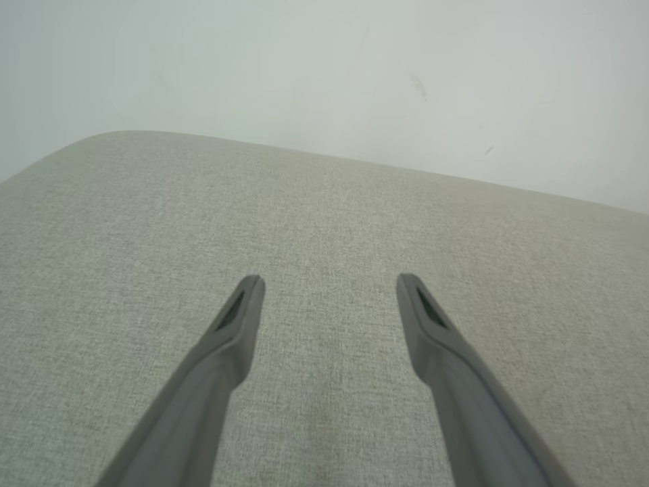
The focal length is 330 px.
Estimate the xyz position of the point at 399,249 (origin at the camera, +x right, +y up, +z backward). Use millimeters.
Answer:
(58, -5, -261)

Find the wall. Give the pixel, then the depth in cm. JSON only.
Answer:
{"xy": [323, 68], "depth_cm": 52.8}

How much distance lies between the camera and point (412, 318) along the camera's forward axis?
87 millimetres

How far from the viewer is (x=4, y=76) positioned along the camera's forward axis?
55.0cm

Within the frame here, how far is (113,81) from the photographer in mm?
551

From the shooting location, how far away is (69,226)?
0.240 meters

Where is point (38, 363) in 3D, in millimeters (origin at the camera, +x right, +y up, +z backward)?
(-141, -60, -159)

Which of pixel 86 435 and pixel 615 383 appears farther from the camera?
pixel 615 383

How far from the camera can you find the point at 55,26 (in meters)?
0.502

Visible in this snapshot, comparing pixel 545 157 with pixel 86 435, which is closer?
pixel 86 435

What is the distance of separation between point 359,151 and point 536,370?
0.482 meters

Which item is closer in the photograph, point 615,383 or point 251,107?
point 615,383

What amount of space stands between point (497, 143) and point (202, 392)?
662 mm

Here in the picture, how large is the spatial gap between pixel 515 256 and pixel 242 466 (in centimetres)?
25.3

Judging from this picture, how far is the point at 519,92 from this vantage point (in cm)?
54.1

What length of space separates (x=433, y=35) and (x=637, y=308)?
1.477ft

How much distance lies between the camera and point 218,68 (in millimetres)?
533

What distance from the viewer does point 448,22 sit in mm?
485
